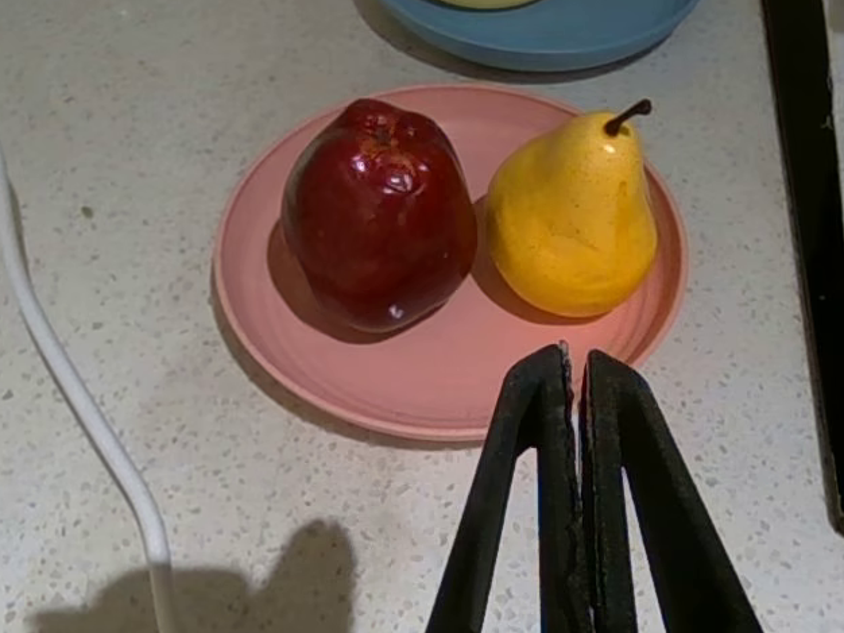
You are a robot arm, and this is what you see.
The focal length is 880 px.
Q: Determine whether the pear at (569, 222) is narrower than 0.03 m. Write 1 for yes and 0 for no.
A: 0
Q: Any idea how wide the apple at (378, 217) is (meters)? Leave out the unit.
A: 0.069
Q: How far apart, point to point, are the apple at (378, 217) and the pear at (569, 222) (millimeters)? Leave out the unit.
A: 71
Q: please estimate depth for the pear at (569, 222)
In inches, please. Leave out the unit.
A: 12.7
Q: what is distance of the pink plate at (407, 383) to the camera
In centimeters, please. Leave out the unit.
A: 33.9
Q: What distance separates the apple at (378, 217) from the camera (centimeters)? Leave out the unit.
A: 30.8
